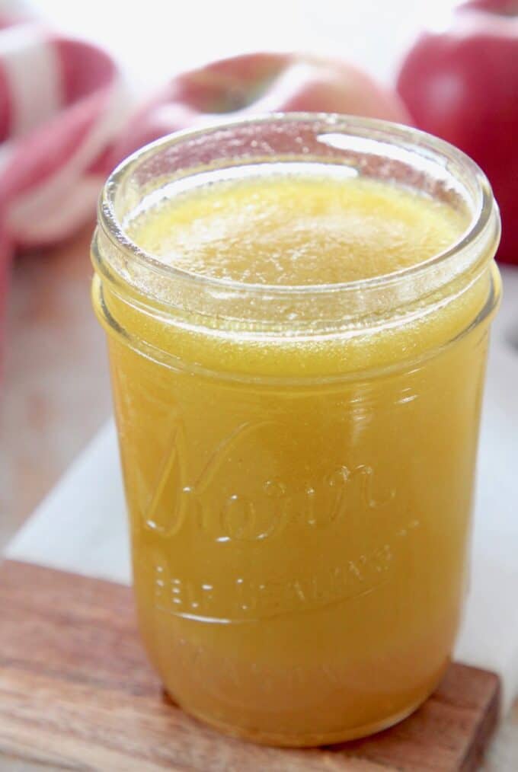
The mason jar located at (x=300, y=438) width? (Unit: m)
0.067m.

Length of the straight line joining the mason jar located at (x=300, y=438) and the red apple located at (x=260, y=94)? (Unit: m)
0.250m.

